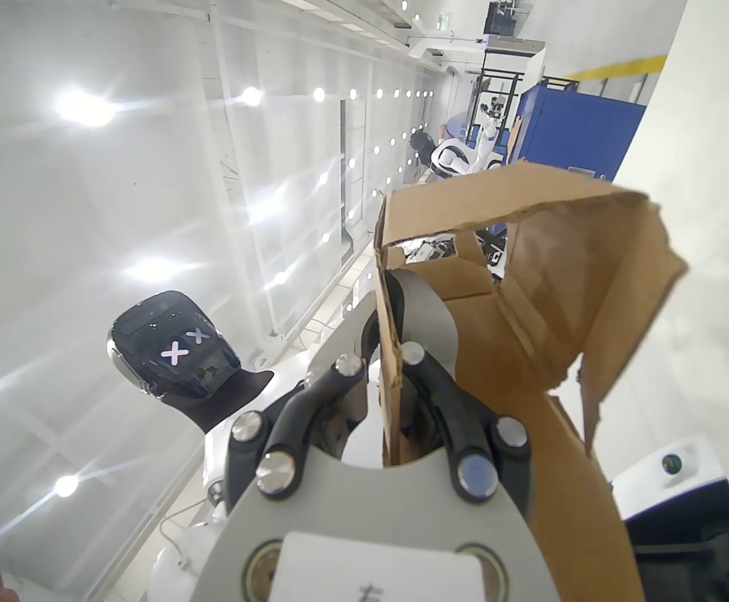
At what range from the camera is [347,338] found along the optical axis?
98 millimetres

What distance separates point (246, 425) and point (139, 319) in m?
0.548

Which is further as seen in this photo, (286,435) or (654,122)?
(654,122)

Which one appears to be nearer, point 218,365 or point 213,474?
point 213,474

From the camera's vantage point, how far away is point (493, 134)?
189.2 centimetres

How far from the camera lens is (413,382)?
81mm

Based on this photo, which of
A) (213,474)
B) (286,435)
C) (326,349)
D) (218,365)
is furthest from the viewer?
(218,365)

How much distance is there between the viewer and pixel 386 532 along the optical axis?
4.8 centimetres

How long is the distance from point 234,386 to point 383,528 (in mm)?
542

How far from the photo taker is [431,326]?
10.0cm

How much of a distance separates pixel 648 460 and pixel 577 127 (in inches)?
42.84

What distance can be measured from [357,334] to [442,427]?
42 millimetres

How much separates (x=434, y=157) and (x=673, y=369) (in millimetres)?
2072

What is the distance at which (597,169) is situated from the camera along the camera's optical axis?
101.5 cm

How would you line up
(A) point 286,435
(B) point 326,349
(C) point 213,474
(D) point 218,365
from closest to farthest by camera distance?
1. (A) point 286,435
2. (B) point 326,349
3. (C) point 213,474
4. (D) point 218,365

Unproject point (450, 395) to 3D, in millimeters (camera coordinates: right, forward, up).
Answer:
(20, 74, -30)

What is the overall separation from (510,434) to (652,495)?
0.933 metres

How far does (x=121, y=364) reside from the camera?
0.440 meters

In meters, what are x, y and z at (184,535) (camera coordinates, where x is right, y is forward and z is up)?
(-0.251, 0.316, -0.324)

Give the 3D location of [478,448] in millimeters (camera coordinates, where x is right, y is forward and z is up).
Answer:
(24, 62, -37)

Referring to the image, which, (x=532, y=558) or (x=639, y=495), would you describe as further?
(x=639, y=495)

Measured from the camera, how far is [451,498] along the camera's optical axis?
2.11 inches

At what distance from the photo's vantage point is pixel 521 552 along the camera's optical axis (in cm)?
4.5
